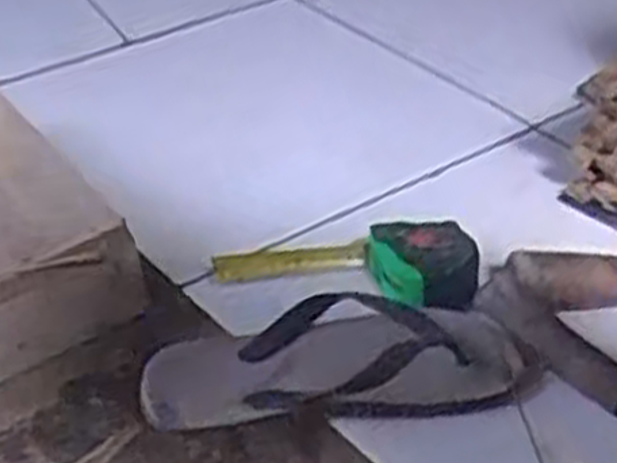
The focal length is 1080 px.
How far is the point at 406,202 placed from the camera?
3.051 feet

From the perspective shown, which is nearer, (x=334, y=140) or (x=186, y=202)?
(x=186, y=202)

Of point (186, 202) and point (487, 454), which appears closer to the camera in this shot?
point (487, 454)

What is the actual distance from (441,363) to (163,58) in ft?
1.803

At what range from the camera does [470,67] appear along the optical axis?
1366 mm

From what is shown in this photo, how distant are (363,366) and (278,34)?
0.577m

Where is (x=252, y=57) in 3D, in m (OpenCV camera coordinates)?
(-0.060, -0.185, 1.163)

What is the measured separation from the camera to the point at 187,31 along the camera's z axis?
113.4 centimetres

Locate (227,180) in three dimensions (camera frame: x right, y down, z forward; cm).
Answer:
(-8.7, -5.5, 118.0)

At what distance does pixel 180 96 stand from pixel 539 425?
0.556 m

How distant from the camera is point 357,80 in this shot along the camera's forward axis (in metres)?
1.289

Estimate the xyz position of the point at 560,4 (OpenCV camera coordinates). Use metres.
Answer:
(0.325, -0.292, 1.387)

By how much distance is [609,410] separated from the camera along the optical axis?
2.292 feet

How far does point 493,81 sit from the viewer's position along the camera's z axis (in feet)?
4.517

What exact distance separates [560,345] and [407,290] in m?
0.121

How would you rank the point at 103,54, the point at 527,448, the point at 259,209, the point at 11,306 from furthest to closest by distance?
1. the point at 259,209
2. the point at 103,54
3. the point at 11,306
4. the point at 527,448

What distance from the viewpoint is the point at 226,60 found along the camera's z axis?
1142 millimetres

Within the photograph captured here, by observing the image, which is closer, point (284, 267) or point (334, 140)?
point (284, 267)

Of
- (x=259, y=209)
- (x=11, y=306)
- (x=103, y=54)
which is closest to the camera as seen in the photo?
(x=11, y=306)

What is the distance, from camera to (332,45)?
4.090 feet

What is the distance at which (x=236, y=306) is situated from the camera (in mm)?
808

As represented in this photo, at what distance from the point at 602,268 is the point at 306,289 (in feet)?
0.731

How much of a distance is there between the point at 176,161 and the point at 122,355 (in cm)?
33.3
